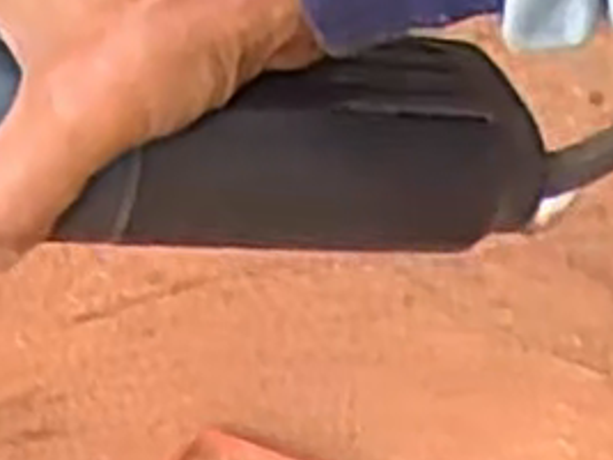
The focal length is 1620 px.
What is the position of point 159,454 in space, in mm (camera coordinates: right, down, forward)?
(-49, 75, 539)

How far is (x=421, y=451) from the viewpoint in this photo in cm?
53.5

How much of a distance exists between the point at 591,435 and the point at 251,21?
0.226 metres

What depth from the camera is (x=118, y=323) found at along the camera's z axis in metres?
0.577

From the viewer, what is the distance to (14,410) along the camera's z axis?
21.90 inches

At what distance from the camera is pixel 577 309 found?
570mm

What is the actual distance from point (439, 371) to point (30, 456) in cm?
14.2

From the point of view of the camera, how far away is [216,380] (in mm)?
557

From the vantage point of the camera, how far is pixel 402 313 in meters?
0.571

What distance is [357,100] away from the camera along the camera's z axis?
0.412m

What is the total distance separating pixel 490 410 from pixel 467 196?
0.435 ft

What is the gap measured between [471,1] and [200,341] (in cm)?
22.1

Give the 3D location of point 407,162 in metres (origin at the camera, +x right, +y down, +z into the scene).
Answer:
(0.026, -0.017, 0.421)

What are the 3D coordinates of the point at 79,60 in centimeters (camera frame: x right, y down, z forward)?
(-5.1, -3.8, 36.1)

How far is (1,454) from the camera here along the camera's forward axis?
543 mm

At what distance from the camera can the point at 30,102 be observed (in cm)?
36.3

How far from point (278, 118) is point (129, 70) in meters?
0.056
